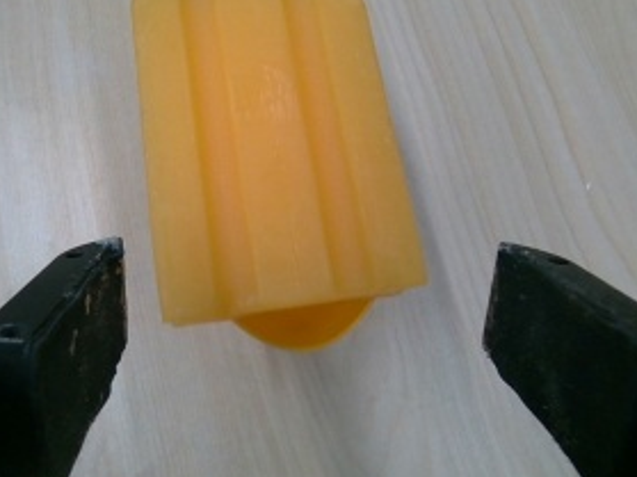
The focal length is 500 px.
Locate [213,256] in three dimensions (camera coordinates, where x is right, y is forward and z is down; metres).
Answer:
(-0.028, 0.129, 0.005)

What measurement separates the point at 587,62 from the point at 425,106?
0.284 feet

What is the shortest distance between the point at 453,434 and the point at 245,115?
158 millimetres

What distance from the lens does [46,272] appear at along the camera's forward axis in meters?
0.077

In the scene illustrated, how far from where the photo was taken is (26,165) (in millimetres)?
210

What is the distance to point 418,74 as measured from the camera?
0.247m

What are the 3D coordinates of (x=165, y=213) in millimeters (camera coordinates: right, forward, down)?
(-41, 130, -7)

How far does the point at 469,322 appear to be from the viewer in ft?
0.736

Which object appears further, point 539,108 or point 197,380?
point 539,108

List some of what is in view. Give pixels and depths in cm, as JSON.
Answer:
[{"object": "block", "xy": [277, 149], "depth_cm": 13.7}]

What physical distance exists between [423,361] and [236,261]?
119mm

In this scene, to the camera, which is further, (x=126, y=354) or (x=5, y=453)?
(x=126, y=354)

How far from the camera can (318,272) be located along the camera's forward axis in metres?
0.133

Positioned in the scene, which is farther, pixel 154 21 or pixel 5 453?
pixel 154 21

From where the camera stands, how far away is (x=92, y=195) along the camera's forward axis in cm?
21.2

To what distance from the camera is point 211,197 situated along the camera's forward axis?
13.3cm

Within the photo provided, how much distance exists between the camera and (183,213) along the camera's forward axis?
130 mm

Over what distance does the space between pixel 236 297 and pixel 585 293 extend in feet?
0.260
